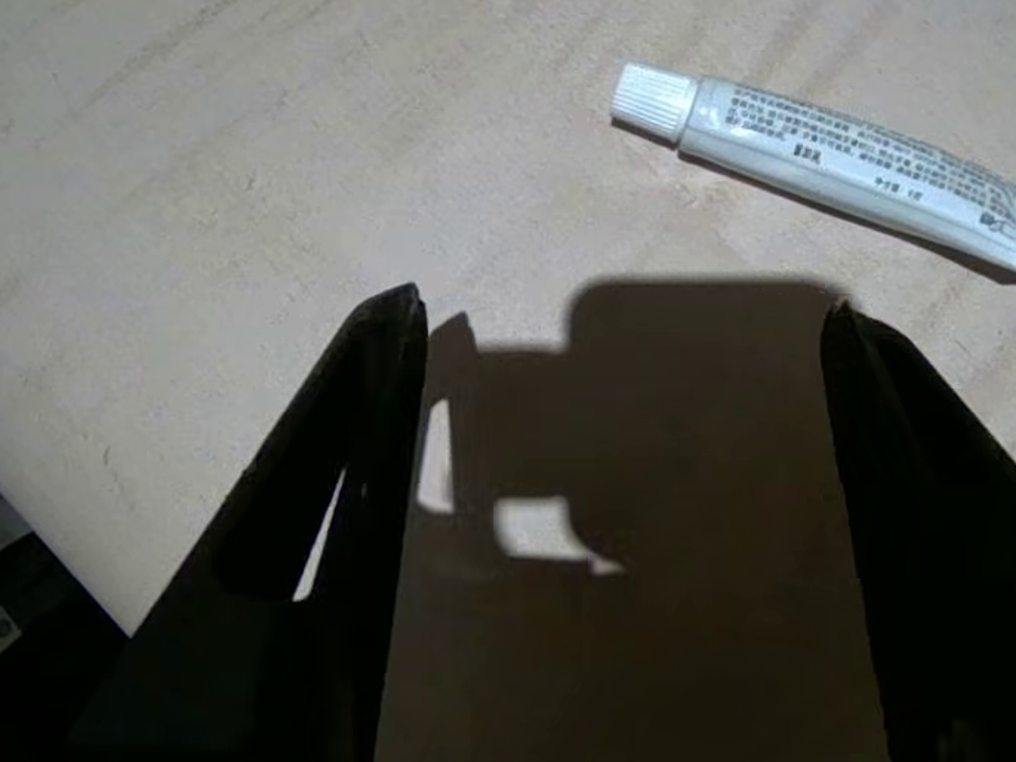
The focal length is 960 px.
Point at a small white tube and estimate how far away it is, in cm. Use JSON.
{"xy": [819, 154], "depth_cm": 15.2}
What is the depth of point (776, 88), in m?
0.163
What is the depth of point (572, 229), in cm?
16.4
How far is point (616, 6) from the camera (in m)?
0.167
